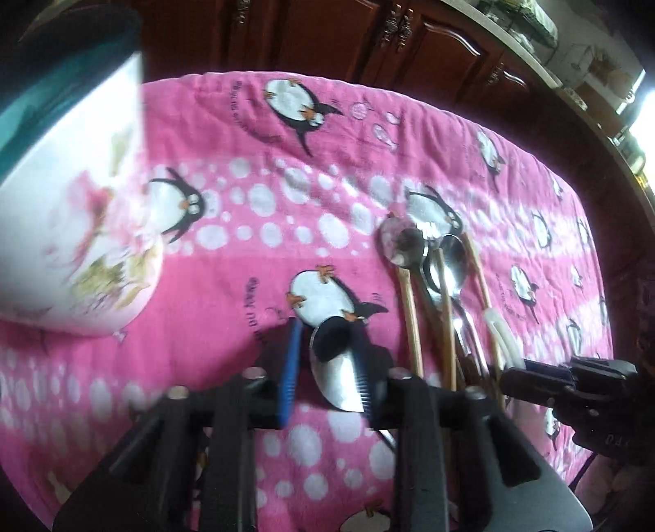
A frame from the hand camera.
[request] What is the distance between the camera and the spot at 338,201? In millimeters, please.
[reply] 162 mm
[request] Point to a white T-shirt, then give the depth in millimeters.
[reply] not in this picture
[request] What is the distance between the camera and the metal spoon @ 339,377? In millimeters, please.
[reply] 111 mm
